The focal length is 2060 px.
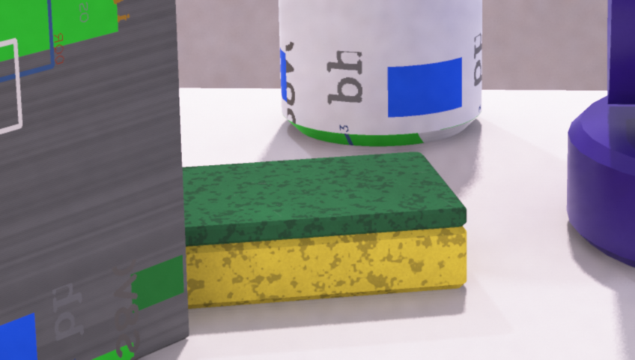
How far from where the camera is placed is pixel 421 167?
25.86 inches

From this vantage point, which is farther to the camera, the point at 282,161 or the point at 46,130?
the point at 282,161

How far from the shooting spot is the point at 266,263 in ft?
1.996

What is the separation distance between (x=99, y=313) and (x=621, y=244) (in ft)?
0.567

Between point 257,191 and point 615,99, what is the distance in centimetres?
11.7

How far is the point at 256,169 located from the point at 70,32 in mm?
140

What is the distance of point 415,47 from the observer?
763 mm

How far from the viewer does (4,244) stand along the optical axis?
524 millimetres

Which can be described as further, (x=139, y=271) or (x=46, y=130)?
(x=139, y=271)

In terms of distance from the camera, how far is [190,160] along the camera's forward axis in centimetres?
76.5

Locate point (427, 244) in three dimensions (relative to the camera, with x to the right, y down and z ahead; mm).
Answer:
(33, 19, 615)

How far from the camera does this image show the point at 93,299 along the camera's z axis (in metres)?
0.553

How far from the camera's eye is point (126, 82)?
1.802ft

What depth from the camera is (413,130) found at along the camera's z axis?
772 mm

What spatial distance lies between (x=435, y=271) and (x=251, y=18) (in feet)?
2.053

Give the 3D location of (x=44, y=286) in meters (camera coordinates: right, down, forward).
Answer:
(-0.071, 0.028, 0.538)
